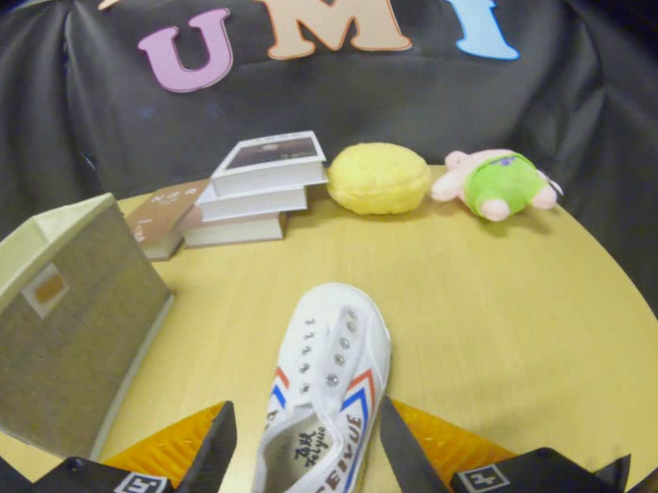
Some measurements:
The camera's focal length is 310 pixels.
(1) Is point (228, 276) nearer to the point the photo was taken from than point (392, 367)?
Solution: no
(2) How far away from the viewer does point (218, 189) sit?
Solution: about 17.4 in
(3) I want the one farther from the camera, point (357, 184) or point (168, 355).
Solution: point (357, 184)
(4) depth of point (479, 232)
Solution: about 17.1 in
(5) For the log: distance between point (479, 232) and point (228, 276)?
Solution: about 14.8 in
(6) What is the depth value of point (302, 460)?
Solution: about 5.5 in
